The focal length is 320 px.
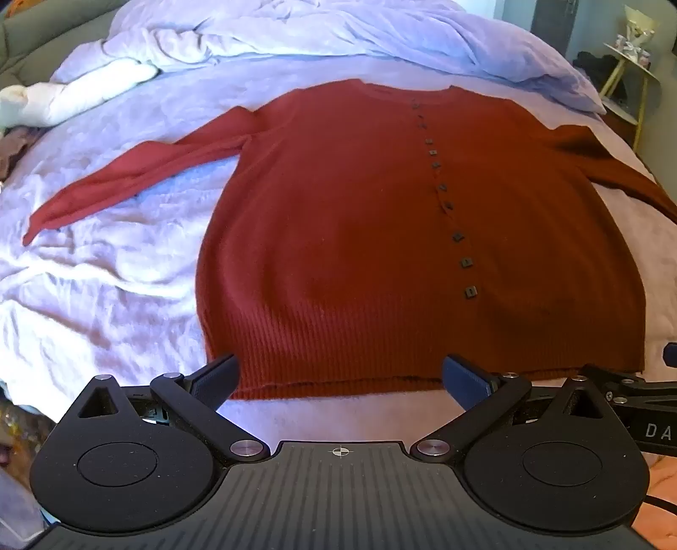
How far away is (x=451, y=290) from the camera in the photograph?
0.26 meters

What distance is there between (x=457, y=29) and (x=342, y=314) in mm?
746

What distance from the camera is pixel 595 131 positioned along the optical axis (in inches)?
19.22

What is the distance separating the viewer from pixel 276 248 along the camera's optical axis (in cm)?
28.1

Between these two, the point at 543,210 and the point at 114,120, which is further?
the point at 114,120

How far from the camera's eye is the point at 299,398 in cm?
22.9

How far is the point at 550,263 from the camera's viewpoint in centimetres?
26.9

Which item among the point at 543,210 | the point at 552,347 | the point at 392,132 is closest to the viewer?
the point at 552,347

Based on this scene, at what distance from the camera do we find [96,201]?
0.33 m

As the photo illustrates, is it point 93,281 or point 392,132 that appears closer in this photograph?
point 93,281

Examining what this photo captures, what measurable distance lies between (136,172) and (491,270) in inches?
18.02

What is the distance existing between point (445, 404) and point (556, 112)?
2.222 feet

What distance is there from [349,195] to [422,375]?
19.0 centimetres

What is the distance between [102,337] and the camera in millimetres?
243

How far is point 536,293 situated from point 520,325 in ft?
0.12

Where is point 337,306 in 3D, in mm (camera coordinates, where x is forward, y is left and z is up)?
(253, 3, -19)

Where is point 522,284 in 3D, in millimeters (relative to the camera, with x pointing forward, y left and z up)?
(259, -167, -2)

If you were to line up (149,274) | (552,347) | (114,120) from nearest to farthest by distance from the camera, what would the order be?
1. (552,347)
2. (149,274)
3. (114,120)

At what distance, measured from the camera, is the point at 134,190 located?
332 mm

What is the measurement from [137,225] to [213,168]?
12.1cm

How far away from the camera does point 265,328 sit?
0.25 meters

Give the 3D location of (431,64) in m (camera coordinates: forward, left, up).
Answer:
(0.596, -0.210, 0.511)

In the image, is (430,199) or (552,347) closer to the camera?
(552,347)
